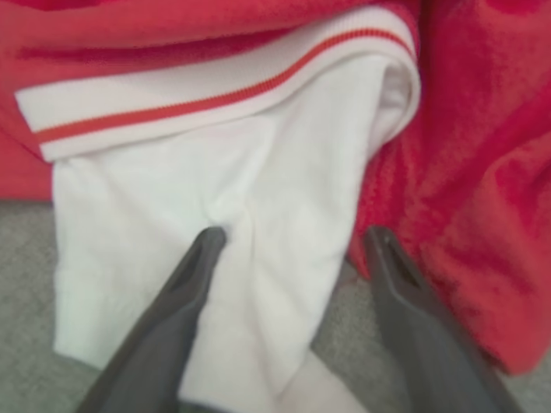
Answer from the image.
1. Estimate how far from the lens the red bulk at pixel x=509, y=138 is. No need to be exact.
about 3 in
2. Estimate the camera's range to the spot at x=366, y=87. No need to be exact.
about 4 in
3. Tell me how far into the scene the spot at x=374, y=330 sits, measured from the camera. No need to be exact.
about 4 in
4. Could you check which is nearer to the camera, the spot at x=215, y=233 or the spot at x=545, y=303?
the spot at x=545, y=303
